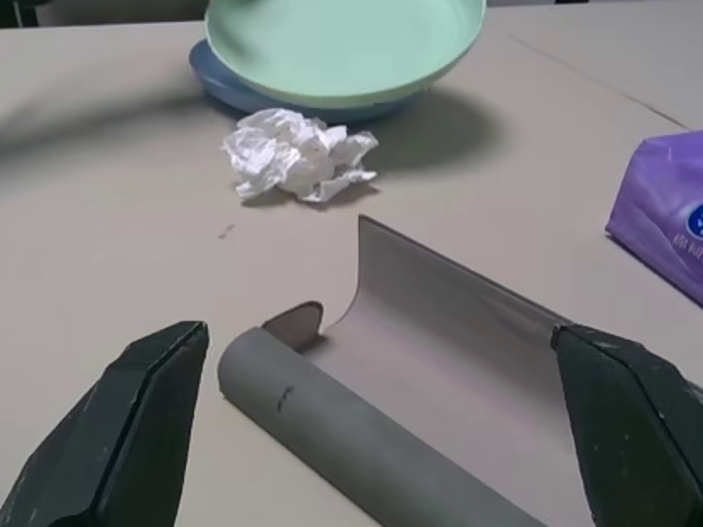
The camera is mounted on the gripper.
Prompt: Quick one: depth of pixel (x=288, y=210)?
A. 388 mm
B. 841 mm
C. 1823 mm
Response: A

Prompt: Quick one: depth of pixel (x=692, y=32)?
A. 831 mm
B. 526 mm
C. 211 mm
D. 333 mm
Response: A

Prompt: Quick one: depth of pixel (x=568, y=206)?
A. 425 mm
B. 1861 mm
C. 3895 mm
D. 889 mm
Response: A

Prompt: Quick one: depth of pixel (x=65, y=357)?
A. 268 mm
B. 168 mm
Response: A

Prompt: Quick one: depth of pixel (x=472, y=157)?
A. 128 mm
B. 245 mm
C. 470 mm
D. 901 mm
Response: C

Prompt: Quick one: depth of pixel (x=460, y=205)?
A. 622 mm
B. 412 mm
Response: B

